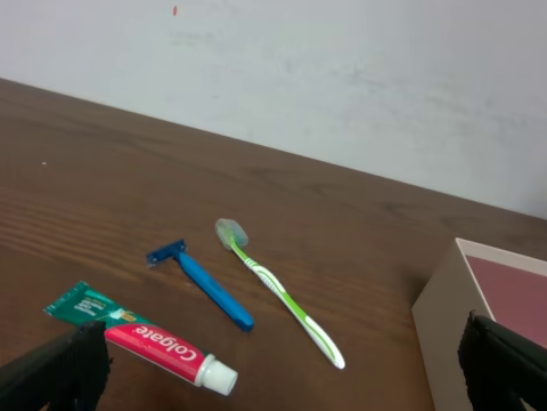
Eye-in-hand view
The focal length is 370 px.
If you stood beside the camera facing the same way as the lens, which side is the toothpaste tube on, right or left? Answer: Left.
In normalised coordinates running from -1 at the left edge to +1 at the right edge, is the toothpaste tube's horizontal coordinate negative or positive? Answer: Negative.
